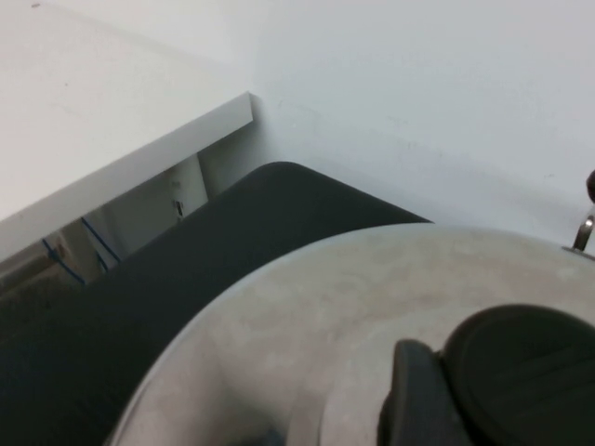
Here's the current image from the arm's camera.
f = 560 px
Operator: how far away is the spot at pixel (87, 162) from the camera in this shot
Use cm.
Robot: 51.8 centimeters, roughly.
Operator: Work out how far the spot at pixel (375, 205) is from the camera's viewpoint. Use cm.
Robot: The camera is 45.0 centimeters from the spot at pixel (375, 205).
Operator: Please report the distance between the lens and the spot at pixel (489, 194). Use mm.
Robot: It's roughly 440 millimeters from the lens.
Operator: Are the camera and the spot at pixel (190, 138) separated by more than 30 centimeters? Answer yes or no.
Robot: Yes.
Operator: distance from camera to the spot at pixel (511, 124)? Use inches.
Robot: 15.7 inches.
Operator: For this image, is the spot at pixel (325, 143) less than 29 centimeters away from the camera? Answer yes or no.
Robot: No.
